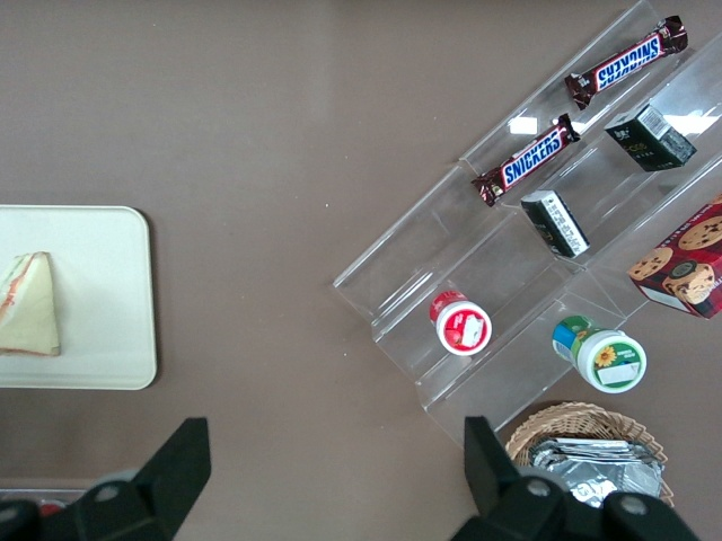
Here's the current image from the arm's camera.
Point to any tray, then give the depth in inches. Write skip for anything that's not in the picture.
(124, 338), 24.6 inches
